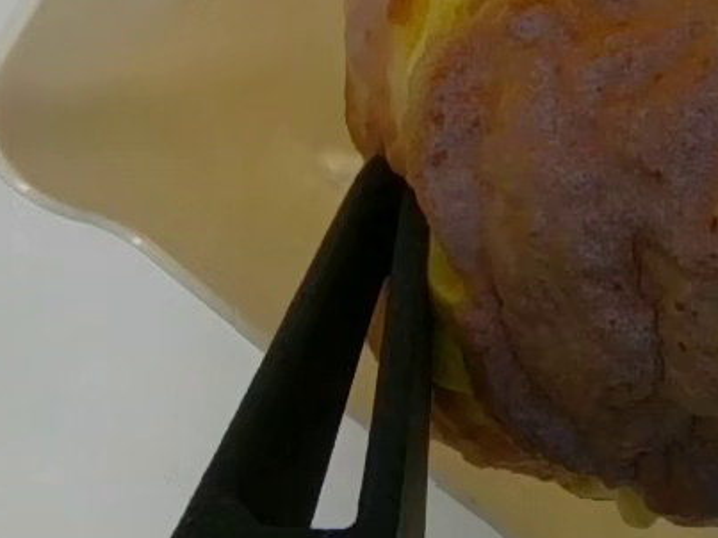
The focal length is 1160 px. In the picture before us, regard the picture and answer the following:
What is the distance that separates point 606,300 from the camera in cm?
9.0

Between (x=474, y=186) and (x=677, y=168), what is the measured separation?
0.017 meters

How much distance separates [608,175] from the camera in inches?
3.43

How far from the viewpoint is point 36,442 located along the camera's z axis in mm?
306

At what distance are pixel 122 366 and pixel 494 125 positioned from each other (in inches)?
8.69

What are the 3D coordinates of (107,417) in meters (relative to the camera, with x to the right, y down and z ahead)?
(-0.061, 0.037, 0.301)

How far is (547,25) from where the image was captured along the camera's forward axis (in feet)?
0.296

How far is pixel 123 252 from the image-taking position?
0.975 feet

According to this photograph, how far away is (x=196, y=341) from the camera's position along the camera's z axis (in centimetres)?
29.3

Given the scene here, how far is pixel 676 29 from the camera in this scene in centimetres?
8.6

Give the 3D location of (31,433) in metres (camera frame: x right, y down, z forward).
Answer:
(-0.080, 0.041, 0.307)

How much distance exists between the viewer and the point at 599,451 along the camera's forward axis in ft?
0.321

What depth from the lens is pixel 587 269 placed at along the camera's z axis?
8.9 centimetres

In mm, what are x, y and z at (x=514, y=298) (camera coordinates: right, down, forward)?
(13, 2, 93)
